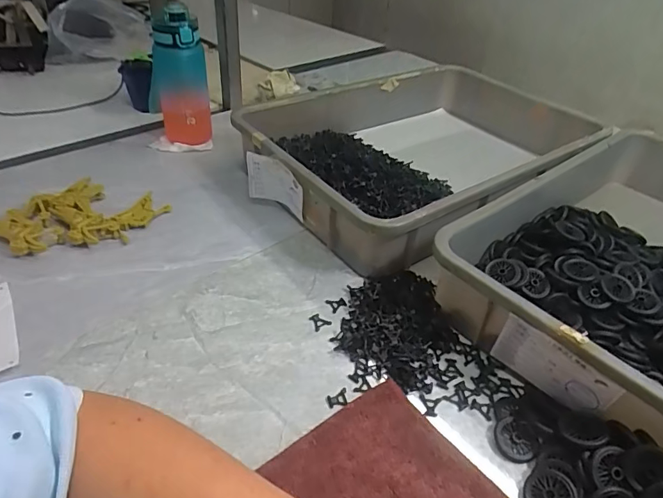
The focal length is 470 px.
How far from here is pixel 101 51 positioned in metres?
1.183

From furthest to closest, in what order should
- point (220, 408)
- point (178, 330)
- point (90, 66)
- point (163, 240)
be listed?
point (90, 66)
point (163, 240)
point (178, 330)
point (220, 408)

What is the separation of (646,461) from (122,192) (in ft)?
2.383

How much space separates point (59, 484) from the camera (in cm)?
27.7

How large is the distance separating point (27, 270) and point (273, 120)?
1.446ft

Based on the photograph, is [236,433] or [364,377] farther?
[364,377]

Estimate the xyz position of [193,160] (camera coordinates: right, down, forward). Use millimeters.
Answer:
(-242, -155, 813)

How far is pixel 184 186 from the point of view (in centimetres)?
74.1

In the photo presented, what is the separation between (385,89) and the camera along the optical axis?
2.893 ft

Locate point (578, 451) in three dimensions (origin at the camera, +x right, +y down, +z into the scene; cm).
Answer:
(20.3, 16.7, 38.6)

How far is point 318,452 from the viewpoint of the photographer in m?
0.393

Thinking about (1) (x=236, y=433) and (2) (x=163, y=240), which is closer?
(1) (x=236, y=433)

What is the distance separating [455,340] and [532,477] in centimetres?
15.1

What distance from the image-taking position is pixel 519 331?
1.432ft

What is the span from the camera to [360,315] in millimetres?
518

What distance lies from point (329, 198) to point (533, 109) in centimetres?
53.2

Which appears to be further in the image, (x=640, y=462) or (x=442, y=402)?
(x=442, y=402)

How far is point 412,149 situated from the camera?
0.838 metres

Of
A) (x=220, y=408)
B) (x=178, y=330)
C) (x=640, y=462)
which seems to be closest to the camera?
(x=640, y=462)

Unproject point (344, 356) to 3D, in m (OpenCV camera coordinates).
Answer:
(0.013, 0.111, 0.482)

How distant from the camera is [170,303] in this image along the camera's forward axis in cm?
52.8

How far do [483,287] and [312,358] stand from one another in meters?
0.184

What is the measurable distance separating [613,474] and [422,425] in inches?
5.90
